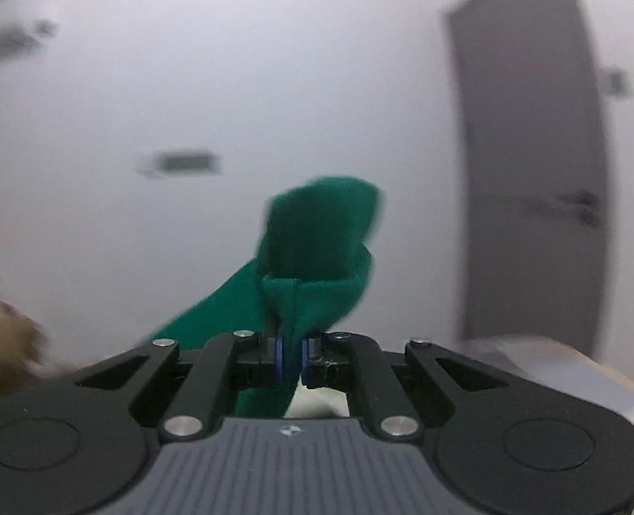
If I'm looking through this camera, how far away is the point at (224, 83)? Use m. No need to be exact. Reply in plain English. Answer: Looking through the camera, the point at (224, 83) is about 1.5 metres away.
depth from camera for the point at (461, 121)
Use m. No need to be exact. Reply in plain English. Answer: The depth of the point at (461, 121) is 1.8 metres.
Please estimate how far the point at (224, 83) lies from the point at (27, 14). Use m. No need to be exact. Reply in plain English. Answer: The distance separating the point at (224, 83) and the point at (27, 14) is roughly 1.3 metres.
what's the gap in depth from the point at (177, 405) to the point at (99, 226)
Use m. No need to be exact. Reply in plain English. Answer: Relative to the camera, the point at (99, 226) is deeper than the point at (177, 405) by 1.4 metres.
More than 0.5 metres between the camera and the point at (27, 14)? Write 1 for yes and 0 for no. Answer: 1
